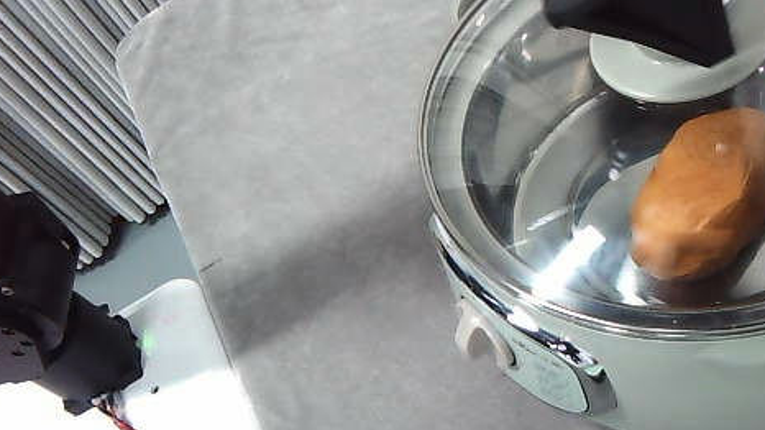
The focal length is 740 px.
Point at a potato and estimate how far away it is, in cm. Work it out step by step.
Location: (706, 202)
Endpoints: (663, 278), (760, 109)
Apparent span = √((760 − 663)² + (278 − 109)²) = 195 px
Actual span ≈ 9.0 cm
Distance = focal length × actual span / apparent span = 740 × 9.0 / 195 = 34.2 cm
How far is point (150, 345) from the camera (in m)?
0.518
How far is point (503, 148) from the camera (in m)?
0.398
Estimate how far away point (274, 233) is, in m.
0.533
